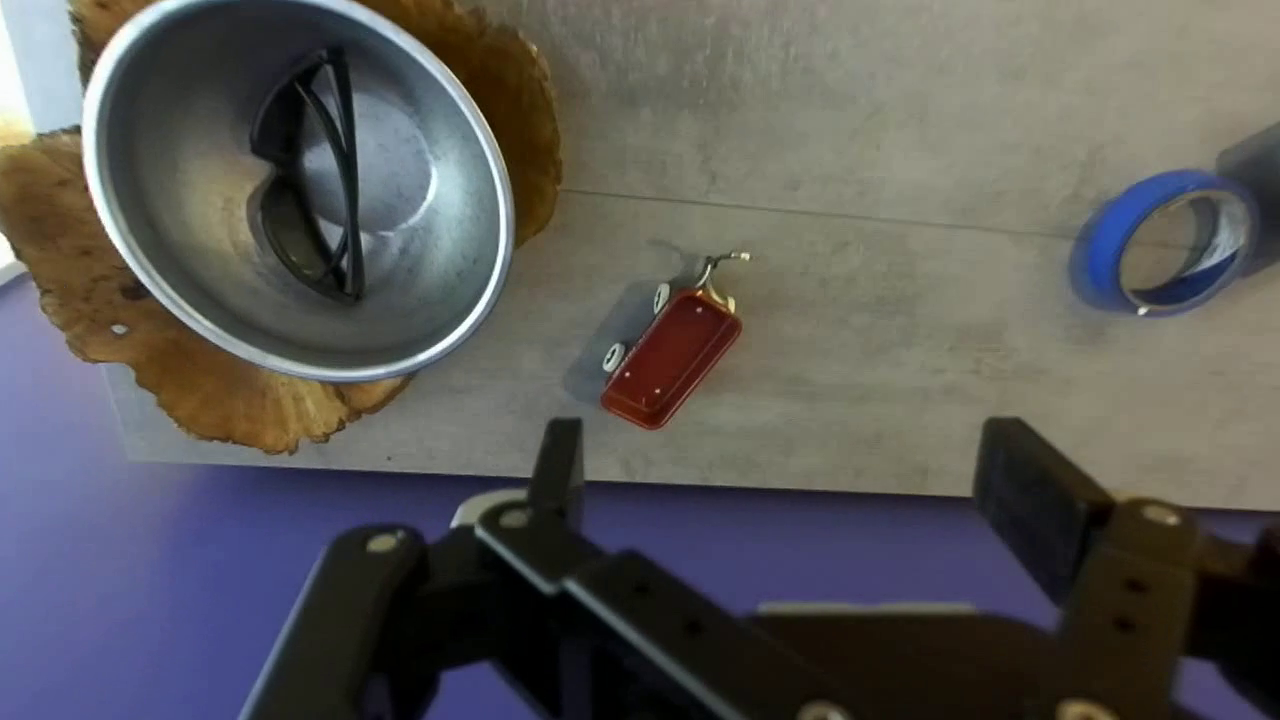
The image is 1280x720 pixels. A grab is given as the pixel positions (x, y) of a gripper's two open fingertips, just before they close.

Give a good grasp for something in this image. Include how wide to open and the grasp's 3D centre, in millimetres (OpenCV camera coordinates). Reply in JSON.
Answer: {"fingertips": [[607, 314], [719, 371]], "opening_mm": 89, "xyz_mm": [14, -13, 490]}

